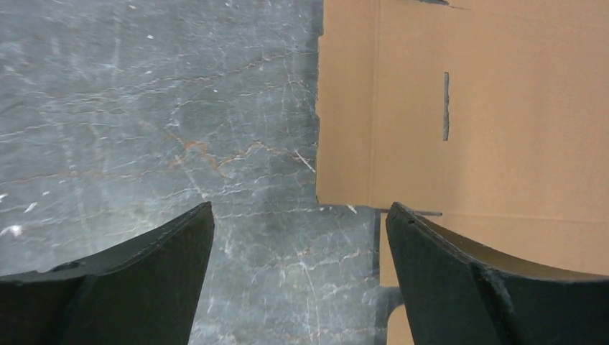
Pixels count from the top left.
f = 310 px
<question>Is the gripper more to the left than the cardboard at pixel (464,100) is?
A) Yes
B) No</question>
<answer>A</answer>
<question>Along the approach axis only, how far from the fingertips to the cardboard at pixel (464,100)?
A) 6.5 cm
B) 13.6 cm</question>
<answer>B</answer>
